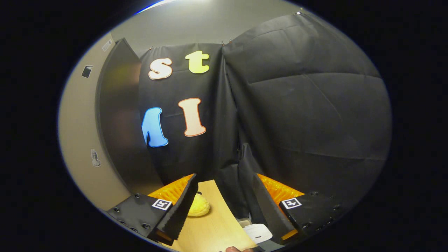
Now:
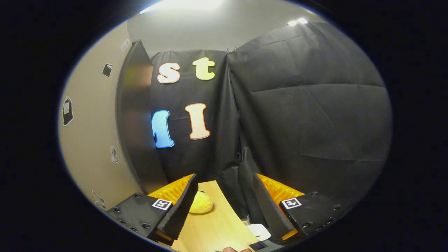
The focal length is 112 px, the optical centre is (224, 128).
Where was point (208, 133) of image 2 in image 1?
[203, 129]
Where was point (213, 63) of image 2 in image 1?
[207, 56]
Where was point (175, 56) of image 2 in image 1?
[167, 51]
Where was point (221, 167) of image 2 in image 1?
[220, 165]
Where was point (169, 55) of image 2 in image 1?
[161, 51]
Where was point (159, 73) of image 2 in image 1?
[150, 69]
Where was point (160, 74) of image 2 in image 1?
[151, 70]
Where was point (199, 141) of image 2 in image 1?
[194, 139]
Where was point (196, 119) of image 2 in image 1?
[191, 115]
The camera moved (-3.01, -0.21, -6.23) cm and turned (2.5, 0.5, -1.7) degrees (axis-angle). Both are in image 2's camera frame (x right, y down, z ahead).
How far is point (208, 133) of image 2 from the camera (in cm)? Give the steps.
Match in image 1: (203, 129)
Lens distortion: small
Without the rotation = (203, 129) rotated by (-2.5, -0.5, 1.7) degrees = (202, 133)
Disparity in x = 202 − 208 = -6 px, too small to triangulate
Depth by eye ≈ 91.1 cm
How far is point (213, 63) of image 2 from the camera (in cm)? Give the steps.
Match in image 1: (207, 56)
Lens distortion: too large to triangulate
Depth by eye ≈ 86.9 cm
